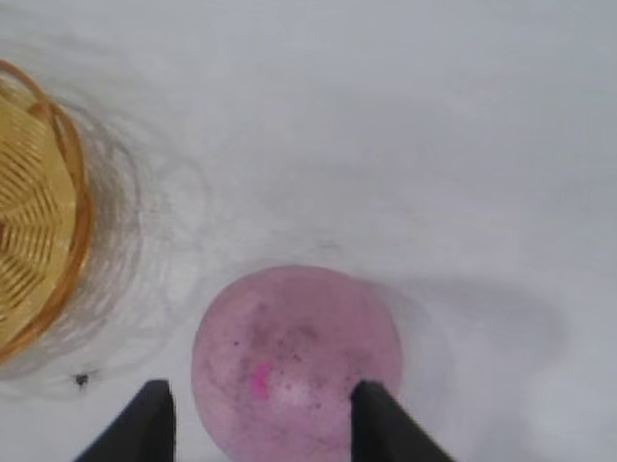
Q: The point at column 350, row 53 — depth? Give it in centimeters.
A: 24.2 centimeters
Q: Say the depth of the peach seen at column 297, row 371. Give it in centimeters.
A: 19.7 centimeters
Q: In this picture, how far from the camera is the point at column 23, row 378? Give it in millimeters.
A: 238 millimeters
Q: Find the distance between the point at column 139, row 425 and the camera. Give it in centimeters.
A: 9.9 centimeters
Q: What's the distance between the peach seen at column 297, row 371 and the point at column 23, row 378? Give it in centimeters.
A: 10.6 centimeters
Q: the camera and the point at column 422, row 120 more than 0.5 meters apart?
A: no
